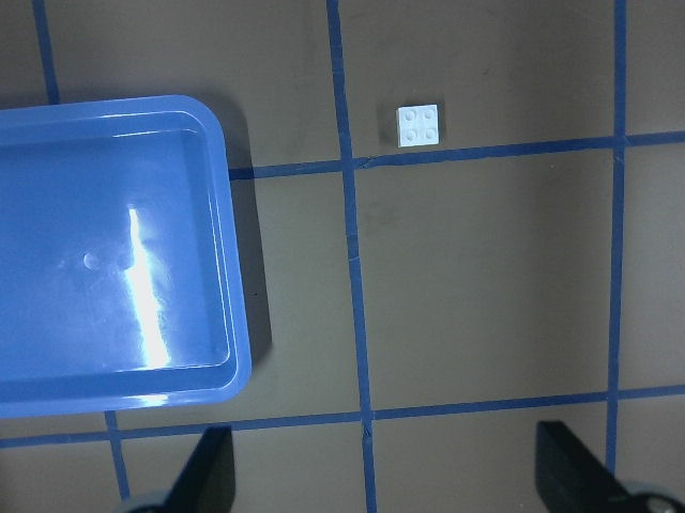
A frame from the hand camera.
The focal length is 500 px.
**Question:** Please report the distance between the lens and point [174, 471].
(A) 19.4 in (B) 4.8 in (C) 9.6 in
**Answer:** A

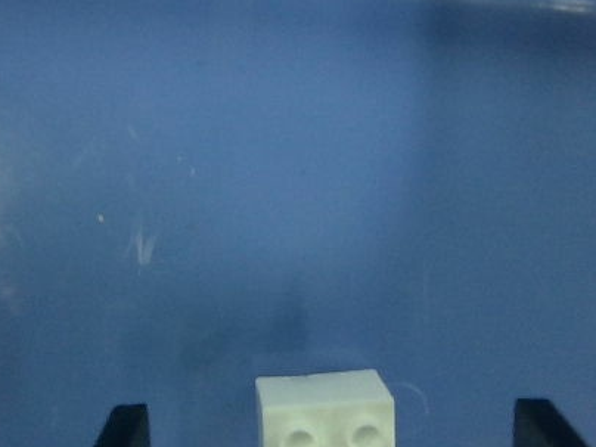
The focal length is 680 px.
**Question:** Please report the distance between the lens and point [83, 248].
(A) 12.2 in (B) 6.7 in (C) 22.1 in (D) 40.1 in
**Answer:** B

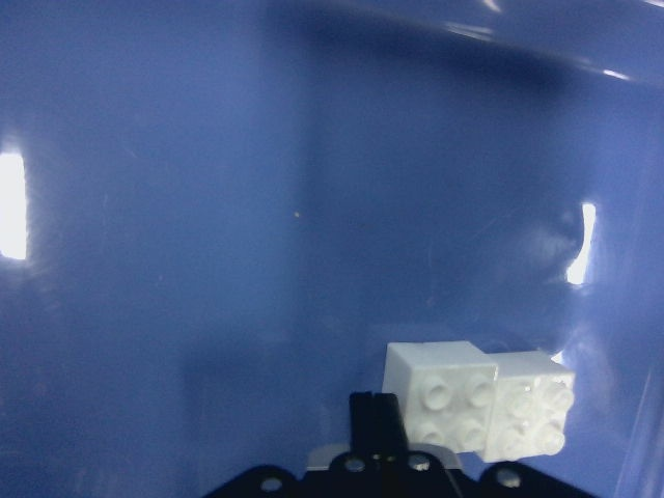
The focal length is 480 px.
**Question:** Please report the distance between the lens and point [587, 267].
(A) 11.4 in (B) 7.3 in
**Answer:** B

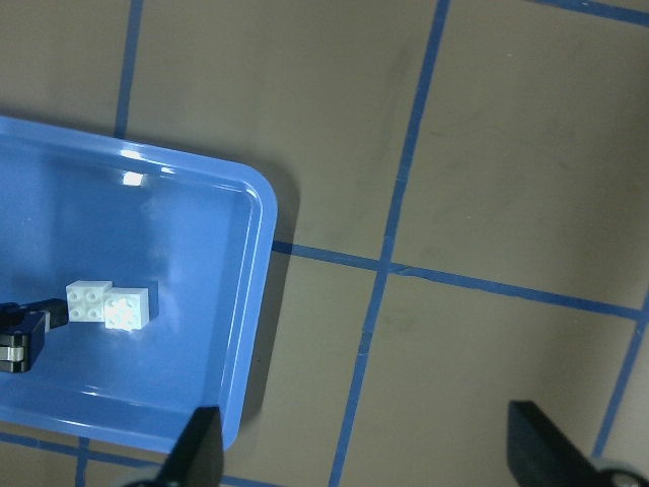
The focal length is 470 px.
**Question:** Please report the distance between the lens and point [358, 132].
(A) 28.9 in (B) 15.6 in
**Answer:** B

